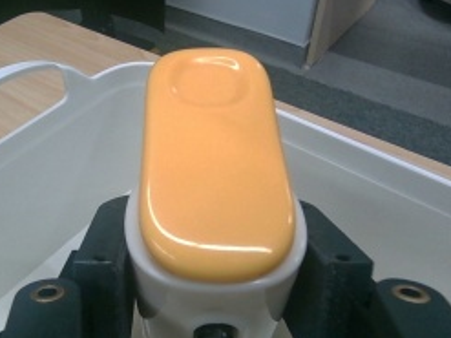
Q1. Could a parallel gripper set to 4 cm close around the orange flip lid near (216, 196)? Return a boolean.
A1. true

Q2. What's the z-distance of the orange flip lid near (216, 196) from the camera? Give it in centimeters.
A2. Roughly 7.2 cm.

